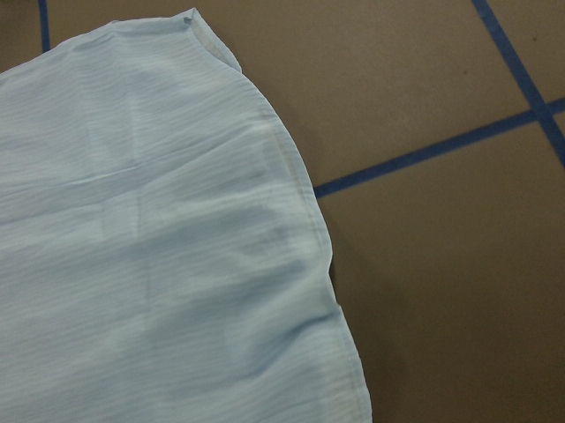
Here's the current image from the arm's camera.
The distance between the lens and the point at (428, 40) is 12.9 in.
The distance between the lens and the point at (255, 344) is 11.5 in.
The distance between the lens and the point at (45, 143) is 15.8 in.
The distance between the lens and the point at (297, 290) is 11.6 in.
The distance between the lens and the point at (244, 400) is 11.1 in.
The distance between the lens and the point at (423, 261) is 11.2 in.
